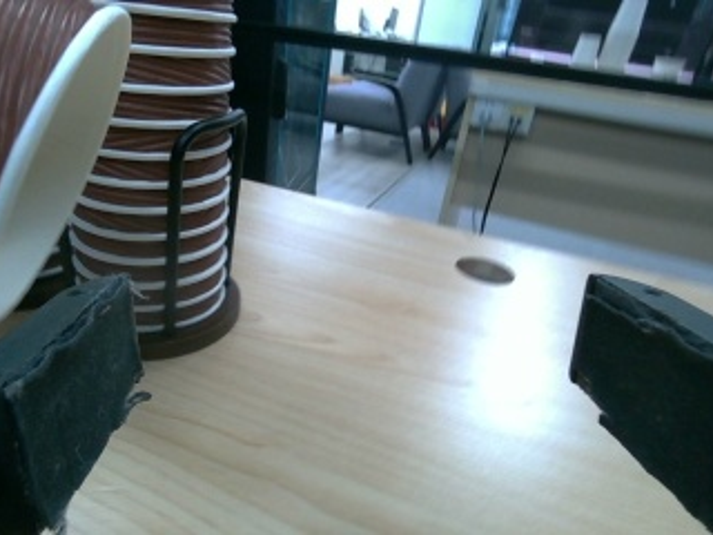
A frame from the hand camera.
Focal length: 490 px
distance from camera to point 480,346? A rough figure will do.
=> Looks like 32 cm.
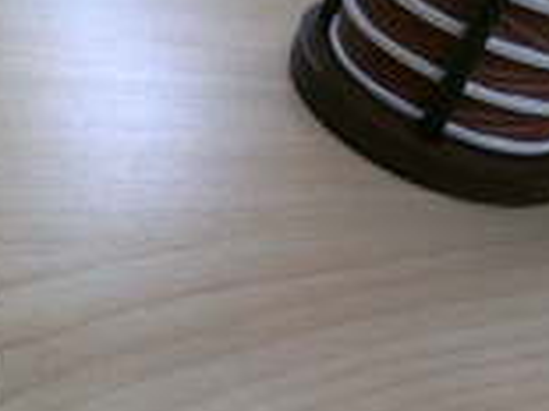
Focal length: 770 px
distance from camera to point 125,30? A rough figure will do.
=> Looks like 25 cm.
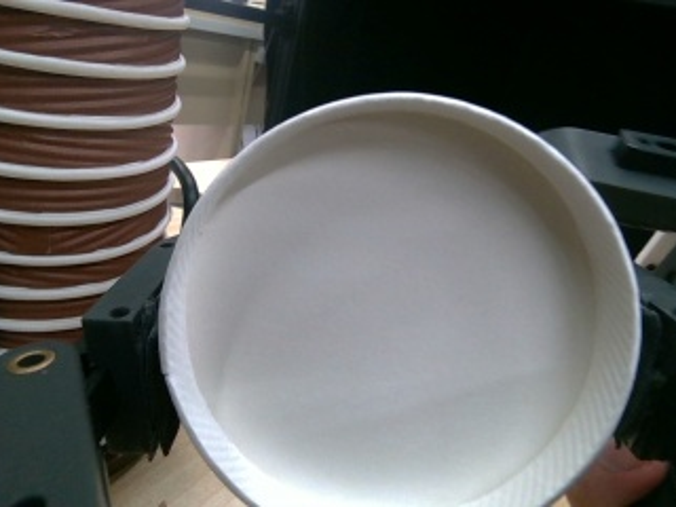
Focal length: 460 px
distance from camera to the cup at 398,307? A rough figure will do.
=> Looks like 9 cm.
